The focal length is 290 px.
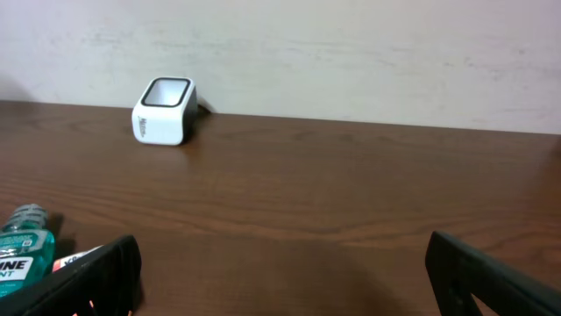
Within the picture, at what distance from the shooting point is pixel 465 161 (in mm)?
471

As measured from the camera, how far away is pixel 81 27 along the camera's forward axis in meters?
0.543

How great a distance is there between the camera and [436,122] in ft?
1.894

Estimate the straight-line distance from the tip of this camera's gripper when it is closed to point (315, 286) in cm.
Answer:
19.4

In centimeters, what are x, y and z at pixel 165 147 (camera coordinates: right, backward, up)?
(-19.0, -47.8, 1.6)

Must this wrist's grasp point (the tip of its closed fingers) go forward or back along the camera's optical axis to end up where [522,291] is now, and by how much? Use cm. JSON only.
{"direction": "back", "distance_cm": 3.4}

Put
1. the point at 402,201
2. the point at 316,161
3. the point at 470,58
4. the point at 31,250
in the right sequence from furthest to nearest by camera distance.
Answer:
the point at 470,58 → the point at 316,161 → the point at 402,201 → the point at 31,250

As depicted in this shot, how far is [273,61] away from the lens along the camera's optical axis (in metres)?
0.544

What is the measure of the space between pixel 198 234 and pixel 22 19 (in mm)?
585

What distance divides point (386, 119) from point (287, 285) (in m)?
0.430

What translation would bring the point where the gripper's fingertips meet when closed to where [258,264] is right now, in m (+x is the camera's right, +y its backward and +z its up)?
(-0.020, -0.189, -0.073)

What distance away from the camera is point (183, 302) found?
247 millimetres

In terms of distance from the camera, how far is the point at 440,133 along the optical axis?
558mm

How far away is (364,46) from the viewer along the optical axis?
51.7 centimetres

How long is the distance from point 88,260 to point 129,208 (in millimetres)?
305

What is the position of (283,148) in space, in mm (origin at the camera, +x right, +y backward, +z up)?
(9, -485, 14)

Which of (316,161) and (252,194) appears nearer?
(252,194)

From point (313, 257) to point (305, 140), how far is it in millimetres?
261

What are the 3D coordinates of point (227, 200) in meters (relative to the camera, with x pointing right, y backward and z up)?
(-0.065, -0.367, -0.056)

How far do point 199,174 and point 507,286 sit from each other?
387 millimetres

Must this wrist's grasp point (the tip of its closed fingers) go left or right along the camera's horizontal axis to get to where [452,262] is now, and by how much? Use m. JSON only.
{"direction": "right", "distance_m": 0.051}

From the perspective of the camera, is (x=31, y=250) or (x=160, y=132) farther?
(x=160, y=132)

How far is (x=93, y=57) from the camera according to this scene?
57.0 centimetres

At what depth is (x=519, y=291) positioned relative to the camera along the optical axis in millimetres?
61

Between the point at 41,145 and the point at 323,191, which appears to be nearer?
the point at 323,191

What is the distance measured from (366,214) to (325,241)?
0.241 feet

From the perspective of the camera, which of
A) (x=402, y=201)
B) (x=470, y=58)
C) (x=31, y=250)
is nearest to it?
(x=31, y=250)
